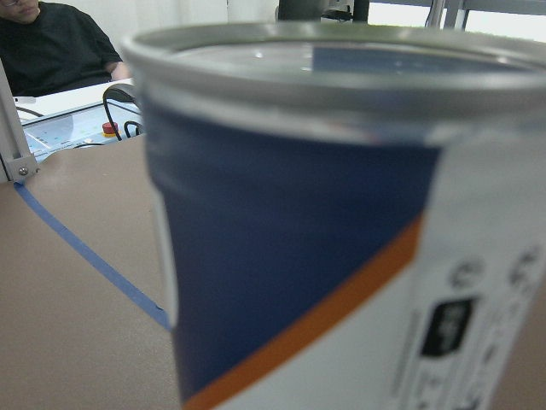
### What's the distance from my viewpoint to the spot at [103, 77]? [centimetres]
Approximately 151.7 centimetres.

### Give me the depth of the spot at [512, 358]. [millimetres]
Approximately 264 millimetres.

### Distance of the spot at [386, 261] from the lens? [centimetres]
Approximately 12.9 centimetres.

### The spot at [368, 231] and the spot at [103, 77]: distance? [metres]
Approximately 1.627 metres.

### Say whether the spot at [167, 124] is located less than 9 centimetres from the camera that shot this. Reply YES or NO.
NO.

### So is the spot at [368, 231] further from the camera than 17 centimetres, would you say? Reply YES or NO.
NO.

